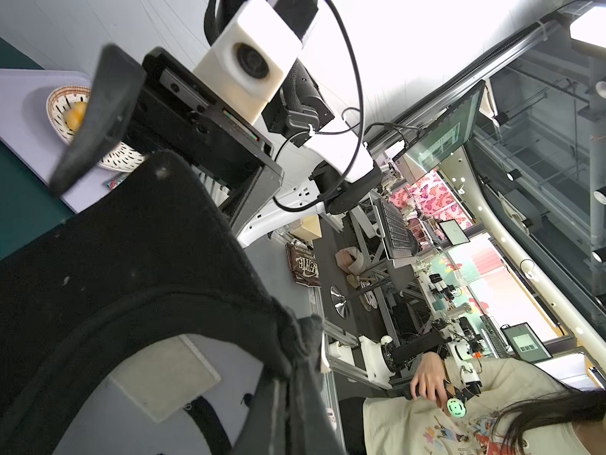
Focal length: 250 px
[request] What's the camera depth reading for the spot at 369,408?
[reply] about 93.3 cm
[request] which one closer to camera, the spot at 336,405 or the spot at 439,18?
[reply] the spot at 439,18
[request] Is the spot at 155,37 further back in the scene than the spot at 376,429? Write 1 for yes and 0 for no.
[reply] 0
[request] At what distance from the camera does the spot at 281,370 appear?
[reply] about 7.9 cm
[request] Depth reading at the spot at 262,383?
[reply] about 7.6 cm
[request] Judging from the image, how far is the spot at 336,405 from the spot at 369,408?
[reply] about 21.4 cm
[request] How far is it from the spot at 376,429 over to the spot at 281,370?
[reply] about 104.2 cm
